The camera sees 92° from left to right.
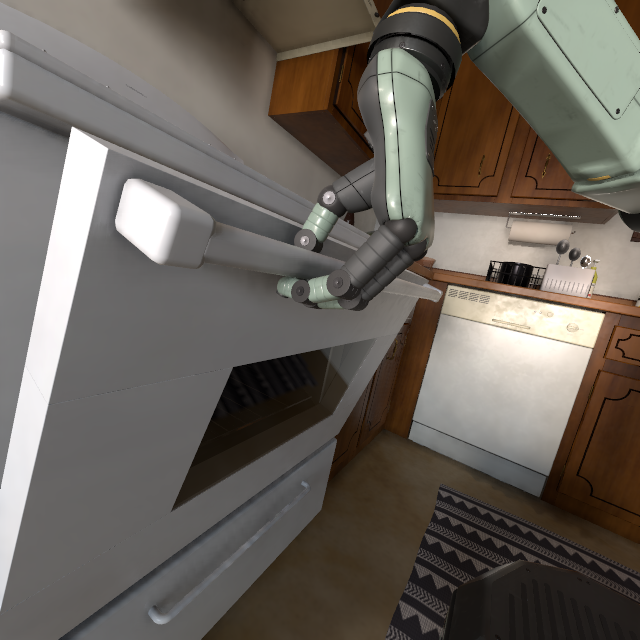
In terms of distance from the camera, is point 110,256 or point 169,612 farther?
point 169,612

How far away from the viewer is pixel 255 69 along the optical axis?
1.152 meters

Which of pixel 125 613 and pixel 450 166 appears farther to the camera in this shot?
pixel 450 166

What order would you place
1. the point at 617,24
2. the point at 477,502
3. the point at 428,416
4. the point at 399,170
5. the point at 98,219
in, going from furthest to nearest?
the point at 428,416 → the point at 477,502 → the point at 617,24 → the point at 399,170 → the point at 98,219

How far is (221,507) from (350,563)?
23.09 inches

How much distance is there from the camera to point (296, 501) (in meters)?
0.727

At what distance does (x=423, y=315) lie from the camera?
5.382 feet

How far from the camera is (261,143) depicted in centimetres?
126.3

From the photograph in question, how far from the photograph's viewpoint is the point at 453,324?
152.1 centimetres

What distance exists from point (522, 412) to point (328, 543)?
3.360 feet

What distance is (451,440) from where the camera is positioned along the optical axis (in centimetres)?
157.1

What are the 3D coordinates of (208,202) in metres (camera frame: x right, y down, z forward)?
(-0.075, -0.079, 0.207)

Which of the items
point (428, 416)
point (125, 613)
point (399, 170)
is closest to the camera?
point (399, 170)

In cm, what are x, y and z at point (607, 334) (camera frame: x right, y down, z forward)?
(118.2, 6.0, 126.5)

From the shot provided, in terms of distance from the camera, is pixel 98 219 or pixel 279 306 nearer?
pixel 98 219

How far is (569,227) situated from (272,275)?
1988 mm

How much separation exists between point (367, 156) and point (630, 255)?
4.984ft

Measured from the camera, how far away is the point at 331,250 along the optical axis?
1.174 feet

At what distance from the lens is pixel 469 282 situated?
1.475m

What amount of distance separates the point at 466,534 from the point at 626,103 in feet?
4.200

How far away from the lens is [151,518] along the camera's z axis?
368mm

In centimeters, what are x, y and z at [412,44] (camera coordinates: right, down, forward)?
(5.9, -17.5, 19.5)

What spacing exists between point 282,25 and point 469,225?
5.065 ft
